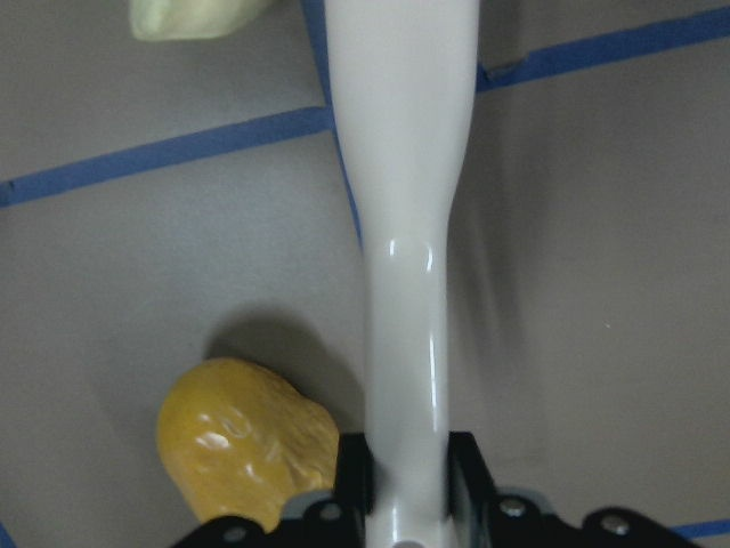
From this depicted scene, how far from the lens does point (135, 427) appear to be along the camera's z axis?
252 mm

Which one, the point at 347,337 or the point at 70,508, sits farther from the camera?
the point at 70,508

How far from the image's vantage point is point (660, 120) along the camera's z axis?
0.194 m

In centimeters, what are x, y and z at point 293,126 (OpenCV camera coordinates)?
(-2.9, -5.4, 19.8)

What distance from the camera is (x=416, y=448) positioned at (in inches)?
5.50

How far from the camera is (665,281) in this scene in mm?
217

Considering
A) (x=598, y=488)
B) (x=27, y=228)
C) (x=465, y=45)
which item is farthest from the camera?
(x=598, y=488)

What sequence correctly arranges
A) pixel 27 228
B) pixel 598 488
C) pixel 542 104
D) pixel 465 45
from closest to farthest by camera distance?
pixel 465 45 < pixel 542 104 < pixel 27 228 < pixel 598 488

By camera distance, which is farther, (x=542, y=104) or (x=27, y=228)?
(x=27, y=228)

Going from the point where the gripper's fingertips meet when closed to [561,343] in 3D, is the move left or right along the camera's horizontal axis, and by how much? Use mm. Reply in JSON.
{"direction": "right", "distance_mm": 72}

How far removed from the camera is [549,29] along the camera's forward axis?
7.23 inches

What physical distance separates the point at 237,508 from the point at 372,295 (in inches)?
4.85

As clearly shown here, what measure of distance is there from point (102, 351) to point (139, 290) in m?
0.037

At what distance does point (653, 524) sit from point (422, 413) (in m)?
0.057

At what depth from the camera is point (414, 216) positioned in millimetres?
135

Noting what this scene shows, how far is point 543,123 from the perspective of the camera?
19.5 cm

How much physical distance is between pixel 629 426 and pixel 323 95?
20.0 cm

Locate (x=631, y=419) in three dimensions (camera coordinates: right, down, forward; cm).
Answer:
(12.0, 6.9, 24.2)

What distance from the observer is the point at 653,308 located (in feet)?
0.727

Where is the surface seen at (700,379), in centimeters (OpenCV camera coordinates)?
(14.6, 4.9, 23.4)

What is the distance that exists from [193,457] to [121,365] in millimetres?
65

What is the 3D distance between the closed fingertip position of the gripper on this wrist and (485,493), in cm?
4.3

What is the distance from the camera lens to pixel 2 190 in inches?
8.27

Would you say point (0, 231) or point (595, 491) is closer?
point (0, 231)

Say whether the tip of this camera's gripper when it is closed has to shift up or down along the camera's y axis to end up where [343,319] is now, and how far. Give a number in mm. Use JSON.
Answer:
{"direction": "up", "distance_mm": 39}

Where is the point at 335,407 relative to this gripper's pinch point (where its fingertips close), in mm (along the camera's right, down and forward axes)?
(-28, 3, 86)

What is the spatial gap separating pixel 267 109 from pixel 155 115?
0.139 ft
